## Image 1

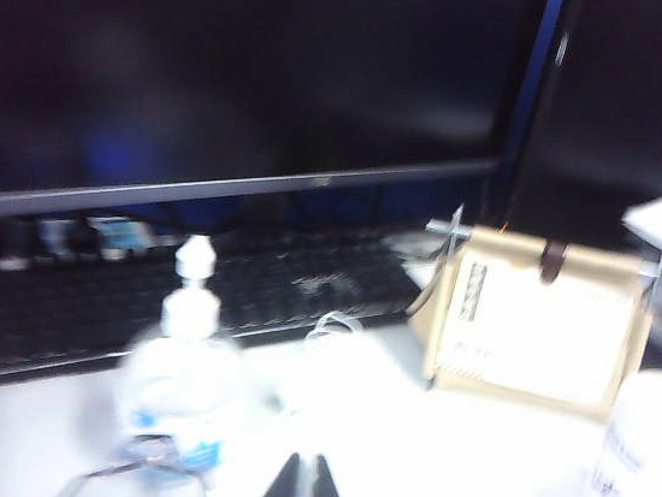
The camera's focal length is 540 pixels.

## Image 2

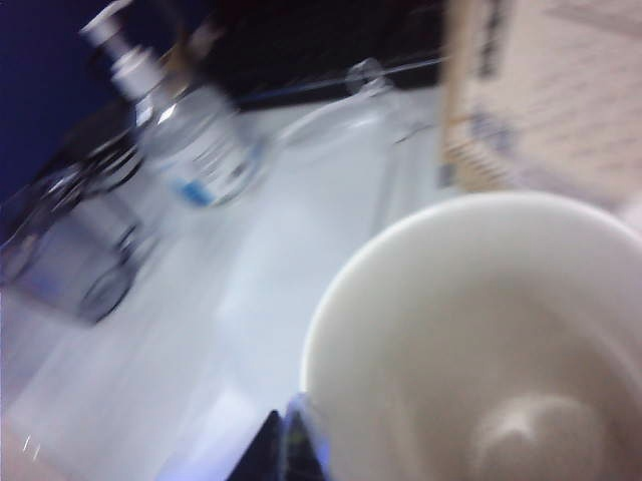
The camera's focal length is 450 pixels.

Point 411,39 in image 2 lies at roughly 358 mm from the camera.
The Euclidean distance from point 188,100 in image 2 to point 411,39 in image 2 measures 183 mm.
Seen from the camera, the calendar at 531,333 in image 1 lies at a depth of 512 mm.
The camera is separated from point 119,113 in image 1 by 448 mm.
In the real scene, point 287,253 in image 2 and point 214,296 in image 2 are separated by 64 mm, point to point.
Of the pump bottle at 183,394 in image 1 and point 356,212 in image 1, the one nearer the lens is the pump bottle at 183,394 in image 1.
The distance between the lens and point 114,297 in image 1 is 514 mm.
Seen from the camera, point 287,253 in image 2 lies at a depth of 326 mm.
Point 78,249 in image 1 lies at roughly 578 mm from the camera.
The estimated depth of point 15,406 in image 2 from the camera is 374 mm.
